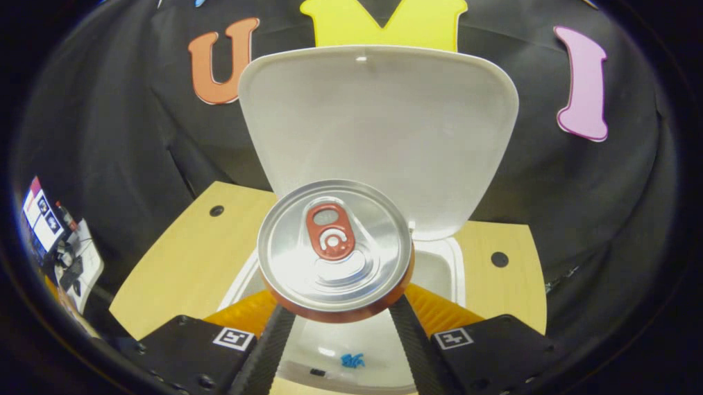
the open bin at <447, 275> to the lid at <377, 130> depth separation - 2.1 in
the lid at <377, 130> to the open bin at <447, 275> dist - 6.4 in
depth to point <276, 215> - 4.1 in
